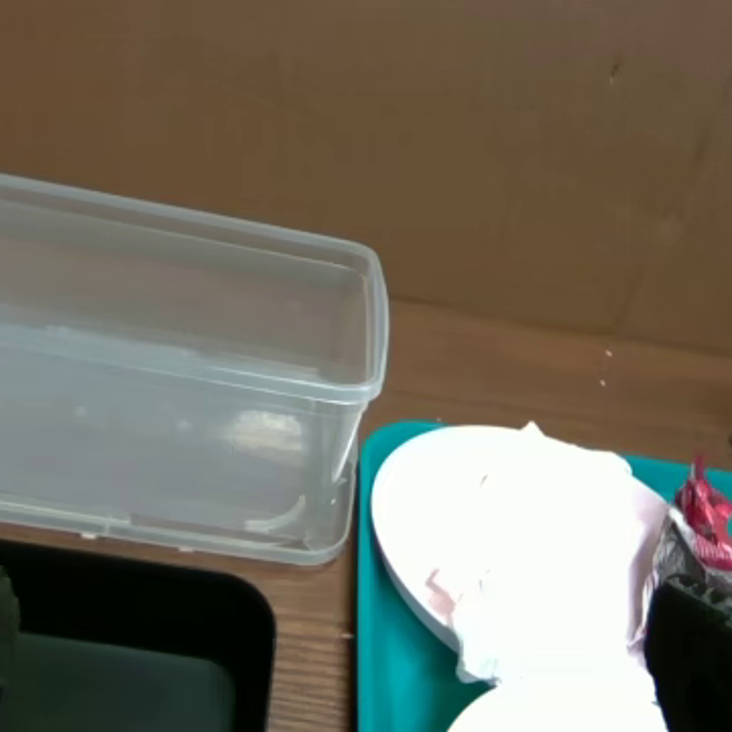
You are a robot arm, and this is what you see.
### The black tray at column 90, row 651: lateral and vertical shift needed to align the TCP, in cm? Roughly is fine.
10 to the left, then 14 down

### The napkins at column 537, row 550: still ahead of the fingertips after they advance 9 cm in the direction they face? Write 1 for yes and 0 for no.
1

### left or right to line up w/ the wrapper at column 708, row 533?
right

### How should I move, left or right, to get my gripper in line with the napkins at column 537, row 550?
right

### How much does the wrist need to advance for the fingertips to be even with the black tray at column 90, row 651, in cm? Roughly is fine. Digits only.
11

